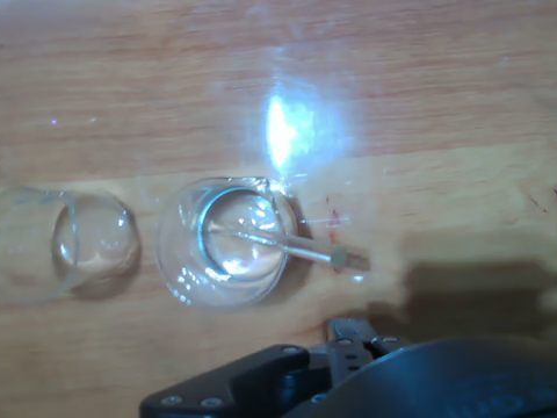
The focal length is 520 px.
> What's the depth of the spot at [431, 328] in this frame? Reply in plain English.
The spot at [431, 328] sits about 0.42 metres away.
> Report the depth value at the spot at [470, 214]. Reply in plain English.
Around 0.41 metres.
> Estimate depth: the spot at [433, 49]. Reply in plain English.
Maybe 0.41 metres.
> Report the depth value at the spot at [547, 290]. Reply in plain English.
Around 0.41 metres.
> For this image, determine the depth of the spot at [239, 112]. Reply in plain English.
It's 0.43 metres away.
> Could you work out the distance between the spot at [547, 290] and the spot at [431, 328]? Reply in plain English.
Around 0.09 metres, point to point.
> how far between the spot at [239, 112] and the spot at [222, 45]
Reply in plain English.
About 0.06 metres.
